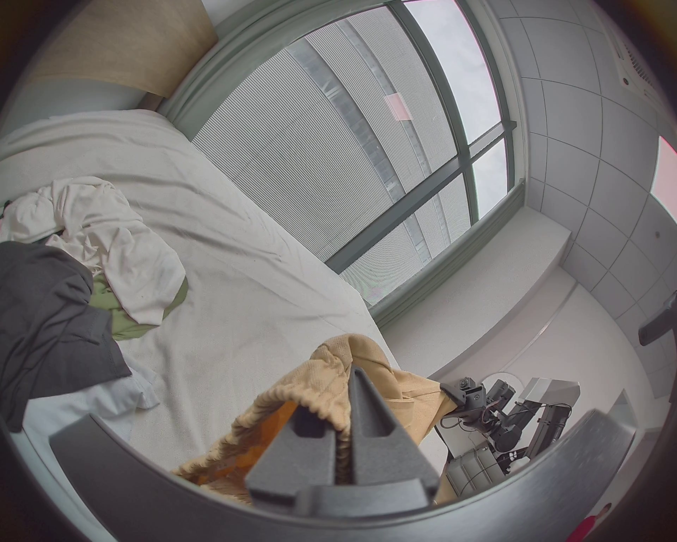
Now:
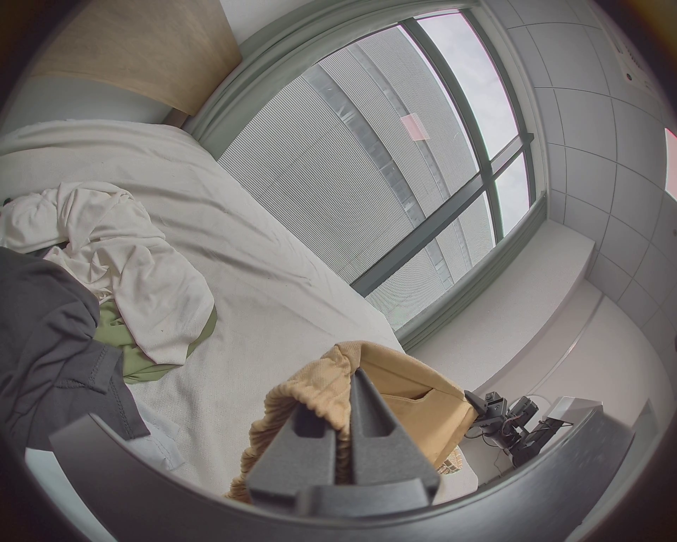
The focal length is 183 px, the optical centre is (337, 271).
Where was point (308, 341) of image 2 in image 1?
[273, 309]
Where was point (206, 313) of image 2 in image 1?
[178, 282]
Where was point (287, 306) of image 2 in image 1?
[254, 279]
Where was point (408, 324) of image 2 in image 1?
[383, 301]
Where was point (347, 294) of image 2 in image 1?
[320, 271]
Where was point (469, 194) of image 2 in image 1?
[447, 174]
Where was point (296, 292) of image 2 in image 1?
[264, 267]
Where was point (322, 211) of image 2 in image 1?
[295, 189]
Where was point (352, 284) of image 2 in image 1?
[327, 260]
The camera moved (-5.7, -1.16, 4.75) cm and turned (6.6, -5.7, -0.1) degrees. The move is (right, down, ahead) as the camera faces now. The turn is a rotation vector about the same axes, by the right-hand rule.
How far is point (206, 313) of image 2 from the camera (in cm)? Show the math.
Same point in image 1: (178, 282)
Lens distortion: too large to triangulate
Estimated depth: about 22.9 cm
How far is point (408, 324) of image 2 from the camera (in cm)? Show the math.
Same point in image 1: (383, 301)
Lens distortion: small
With the camera's turn undone = (383, 301) rotated by (-6.6, 5.7, 0.1) degrees = (404, 325)
Disparity in x = 404 - 408 = -4 px, too small to triangulate
Estimated depth: about 175.3 cm
